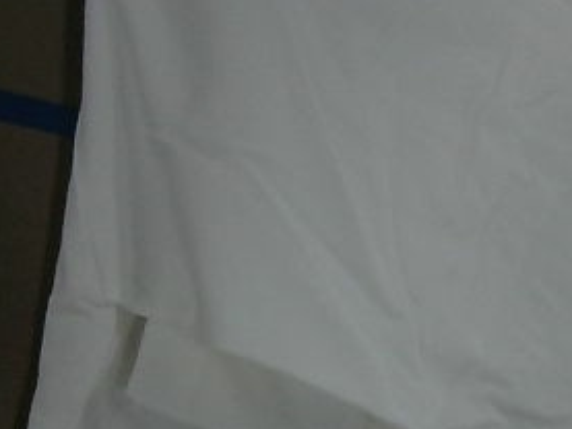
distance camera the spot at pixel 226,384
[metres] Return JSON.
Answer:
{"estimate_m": 0.297}
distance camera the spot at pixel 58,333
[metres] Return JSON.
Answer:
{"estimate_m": 0.285}
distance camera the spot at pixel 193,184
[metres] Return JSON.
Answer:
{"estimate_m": 0.309}
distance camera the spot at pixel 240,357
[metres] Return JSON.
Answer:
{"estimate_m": 0.301}
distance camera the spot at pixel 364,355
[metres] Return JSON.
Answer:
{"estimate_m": 0.314}
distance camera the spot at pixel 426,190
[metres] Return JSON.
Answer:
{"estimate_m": 0.334}
